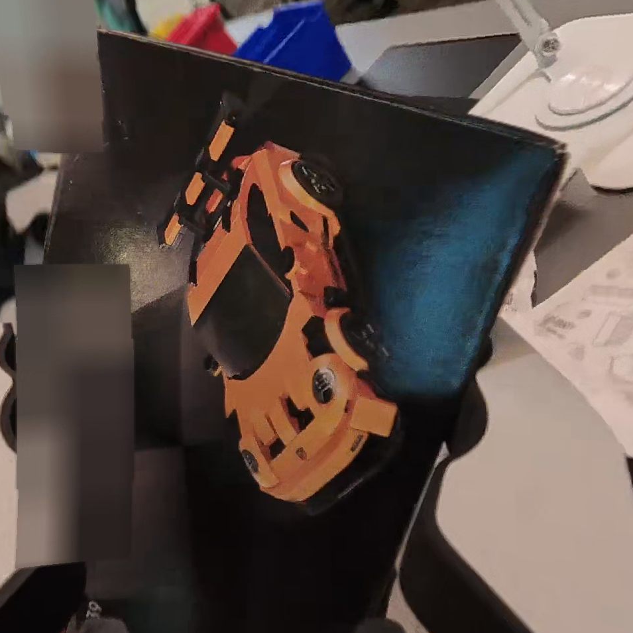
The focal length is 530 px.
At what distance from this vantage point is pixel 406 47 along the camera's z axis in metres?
0.770

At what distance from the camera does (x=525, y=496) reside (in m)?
0.080

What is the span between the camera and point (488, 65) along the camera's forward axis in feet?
2.004

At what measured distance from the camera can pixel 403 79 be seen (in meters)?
0.714

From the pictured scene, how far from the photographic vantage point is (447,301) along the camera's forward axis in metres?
0.106

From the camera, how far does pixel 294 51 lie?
79.0 cm

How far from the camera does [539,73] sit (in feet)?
1.779

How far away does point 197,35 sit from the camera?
987mm

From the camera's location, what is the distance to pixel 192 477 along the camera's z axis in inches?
4.67
